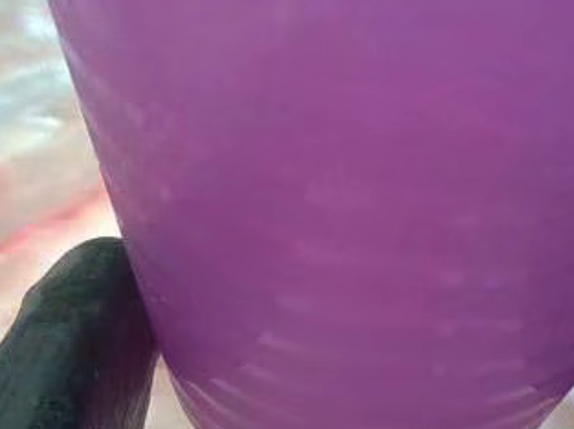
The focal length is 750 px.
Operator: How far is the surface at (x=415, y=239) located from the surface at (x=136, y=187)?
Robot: Approximately 24 mm.
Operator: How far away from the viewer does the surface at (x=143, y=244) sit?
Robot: Depth: 70 mm.
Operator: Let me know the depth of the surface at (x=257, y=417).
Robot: Somewhere near 80 mm.
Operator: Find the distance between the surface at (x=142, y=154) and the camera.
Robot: I'd estimate 61 mm.
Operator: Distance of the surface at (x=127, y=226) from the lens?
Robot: Close to 72 mm.
